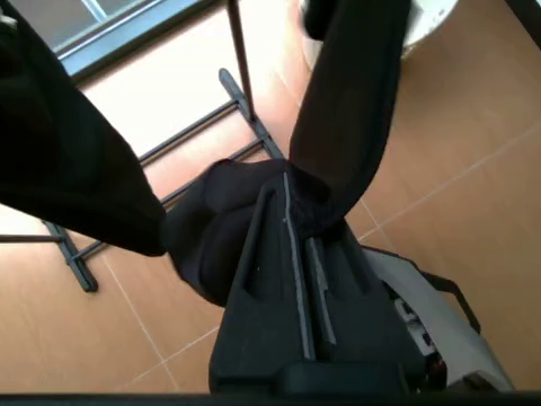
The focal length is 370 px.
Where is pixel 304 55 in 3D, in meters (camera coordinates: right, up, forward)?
(0.114, 0.492, 1.233)

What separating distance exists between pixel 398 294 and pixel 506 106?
2.554ft

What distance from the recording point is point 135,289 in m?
1.16

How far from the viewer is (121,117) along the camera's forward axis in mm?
1247

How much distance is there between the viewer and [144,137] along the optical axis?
1230 millimetres

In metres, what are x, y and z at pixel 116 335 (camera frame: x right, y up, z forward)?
(-0.480, -0.413, 1.137)

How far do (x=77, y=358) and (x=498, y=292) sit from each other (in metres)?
1.31

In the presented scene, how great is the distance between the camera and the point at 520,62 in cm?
123.9

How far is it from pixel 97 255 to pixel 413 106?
45.02 inches

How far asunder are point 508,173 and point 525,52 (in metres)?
0.43

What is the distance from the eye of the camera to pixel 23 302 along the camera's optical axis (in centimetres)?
117.3

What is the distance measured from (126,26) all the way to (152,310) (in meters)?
0.96

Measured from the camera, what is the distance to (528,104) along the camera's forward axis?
1.22m

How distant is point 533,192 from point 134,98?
1.34 meters

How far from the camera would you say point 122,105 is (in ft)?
4.12

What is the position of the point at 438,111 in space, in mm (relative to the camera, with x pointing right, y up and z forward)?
(552, 302, 1215)

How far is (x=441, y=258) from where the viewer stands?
1127mm

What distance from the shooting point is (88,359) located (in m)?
1.13
